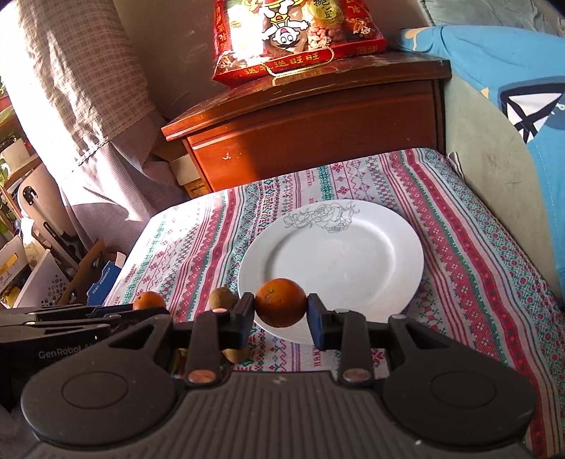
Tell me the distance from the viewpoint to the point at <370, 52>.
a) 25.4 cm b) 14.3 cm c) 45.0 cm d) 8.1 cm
c
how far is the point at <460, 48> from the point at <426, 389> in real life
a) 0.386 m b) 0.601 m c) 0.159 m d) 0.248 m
a
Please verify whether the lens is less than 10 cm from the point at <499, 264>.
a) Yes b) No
b
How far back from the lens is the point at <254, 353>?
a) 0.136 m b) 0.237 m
b
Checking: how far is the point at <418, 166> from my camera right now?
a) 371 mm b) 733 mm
a
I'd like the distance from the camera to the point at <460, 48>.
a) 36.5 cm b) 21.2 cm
b
